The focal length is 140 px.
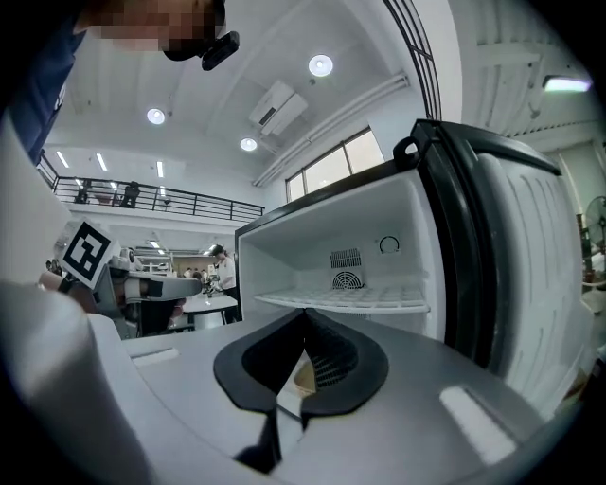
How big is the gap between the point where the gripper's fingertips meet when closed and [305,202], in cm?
15.7

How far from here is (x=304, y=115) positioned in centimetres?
317.4

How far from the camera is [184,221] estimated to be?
3464 mm

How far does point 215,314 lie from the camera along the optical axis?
2.669 m

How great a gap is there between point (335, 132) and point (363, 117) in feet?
2.570

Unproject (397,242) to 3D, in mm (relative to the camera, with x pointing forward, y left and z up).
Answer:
(303, -215, -3)

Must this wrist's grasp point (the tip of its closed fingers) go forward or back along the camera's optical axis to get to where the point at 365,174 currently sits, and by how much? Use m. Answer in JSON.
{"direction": "forward", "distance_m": 0.054}

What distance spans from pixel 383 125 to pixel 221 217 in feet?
16.648

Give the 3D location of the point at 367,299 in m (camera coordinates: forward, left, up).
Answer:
(0.221, -0.105, -0.099)

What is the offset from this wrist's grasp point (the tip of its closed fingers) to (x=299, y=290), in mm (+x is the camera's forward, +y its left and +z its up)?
(315, 10, -97)

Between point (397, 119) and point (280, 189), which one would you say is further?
point (280, 189)

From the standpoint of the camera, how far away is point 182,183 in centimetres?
337.3

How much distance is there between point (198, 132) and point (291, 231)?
540.3 cm

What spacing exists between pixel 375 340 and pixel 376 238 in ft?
1.029

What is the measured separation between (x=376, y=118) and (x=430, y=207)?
3904 mm

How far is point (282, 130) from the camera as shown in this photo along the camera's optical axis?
344.1 cm

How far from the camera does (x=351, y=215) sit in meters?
0.234

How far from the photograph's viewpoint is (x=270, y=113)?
279.2 centimetres

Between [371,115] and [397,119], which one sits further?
[371,115]

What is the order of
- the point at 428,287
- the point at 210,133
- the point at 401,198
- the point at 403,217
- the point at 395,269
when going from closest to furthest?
the point at 428,287 < the point at 401,198 < the point at 403,217 < the point at 395,269 < the point at 210,133

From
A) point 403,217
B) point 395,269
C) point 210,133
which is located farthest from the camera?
point 210,133

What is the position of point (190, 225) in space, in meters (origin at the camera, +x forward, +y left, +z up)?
(3.620, 3.422, 0.447)

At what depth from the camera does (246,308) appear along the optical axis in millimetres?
319

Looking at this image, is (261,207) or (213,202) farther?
(261,207)

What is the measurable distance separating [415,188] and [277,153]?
5030mm

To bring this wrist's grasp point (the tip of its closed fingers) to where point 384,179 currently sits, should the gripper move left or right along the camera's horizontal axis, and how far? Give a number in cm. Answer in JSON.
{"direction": "right", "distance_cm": 9.9}

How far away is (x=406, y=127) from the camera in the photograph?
2.044 metres
